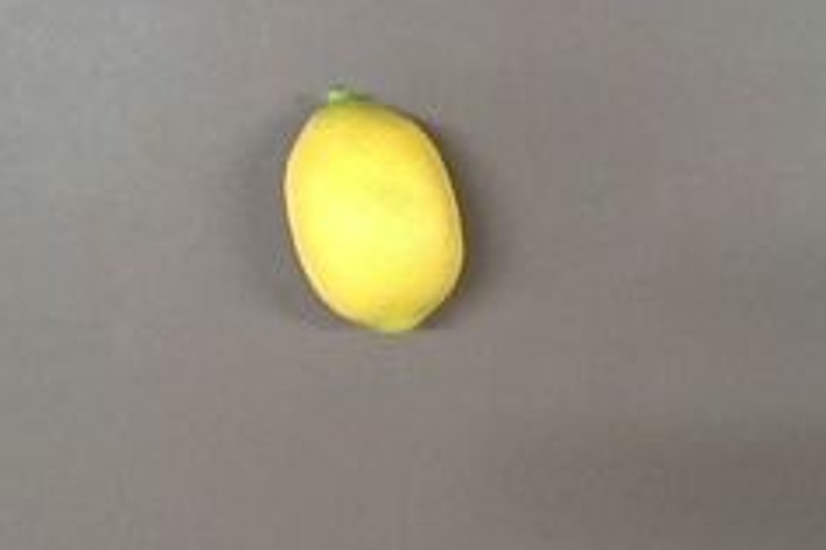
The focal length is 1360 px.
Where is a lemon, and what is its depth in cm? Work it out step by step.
Pixel: (376, 211)
Endpoints: (333, 91), (412, 327)
Span in pixels = √((412 - 333)² + (327 - 91)²) = 249 px
Physical span ≈ 9.2 cm
Distance = focal length × physical span / span in pixels = 1360 × 9.2 / 249 = 50.2 cm
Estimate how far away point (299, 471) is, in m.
0.551
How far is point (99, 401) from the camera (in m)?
0.551
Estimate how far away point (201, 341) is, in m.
0.548
